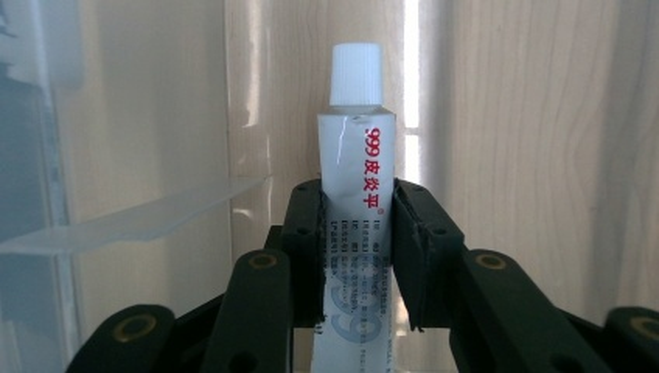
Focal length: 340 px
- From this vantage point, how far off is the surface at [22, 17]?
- 5.6 in
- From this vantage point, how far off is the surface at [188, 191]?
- 5.9 in
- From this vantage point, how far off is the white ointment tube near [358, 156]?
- 3.6 in
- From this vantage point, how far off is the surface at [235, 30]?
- 5.5 in
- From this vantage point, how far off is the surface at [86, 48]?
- 5.6 in
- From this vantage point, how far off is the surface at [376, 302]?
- 3.7 in
